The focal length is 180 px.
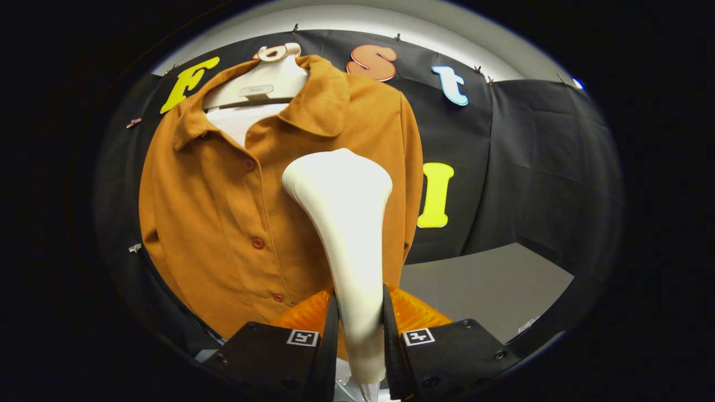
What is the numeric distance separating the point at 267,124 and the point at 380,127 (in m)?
0.126

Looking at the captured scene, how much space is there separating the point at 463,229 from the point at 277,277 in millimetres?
947

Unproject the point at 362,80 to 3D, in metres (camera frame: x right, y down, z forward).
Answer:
(0.002, -0.197, 0.185)

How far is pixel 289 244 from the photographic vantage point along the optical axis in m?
0.193

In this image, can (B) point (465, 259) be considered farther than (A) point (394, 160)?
Yes

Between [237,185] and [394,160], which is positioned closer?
[237,185]

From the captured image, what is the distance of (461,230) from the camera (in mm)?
872

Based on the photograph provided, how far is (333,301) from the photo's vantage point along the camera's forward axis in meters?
0.112

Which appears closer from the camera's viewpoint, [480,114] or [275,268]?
[275,268]

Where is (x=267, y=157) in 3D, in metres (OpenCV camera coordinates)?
(-0.098, -0.061, 0.166)

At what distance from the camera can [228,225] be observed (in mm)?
171

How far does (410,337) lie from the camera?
61mm

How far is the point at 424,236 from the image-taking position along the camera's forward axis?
0.814 metres

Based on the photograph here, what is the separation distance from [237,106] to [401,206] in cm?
25.4

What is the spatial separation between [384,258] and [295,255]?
10.8 cm

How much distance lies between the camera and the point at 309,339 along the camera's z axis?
60 mm

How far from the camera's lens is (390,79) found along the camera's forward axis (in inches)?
21.54
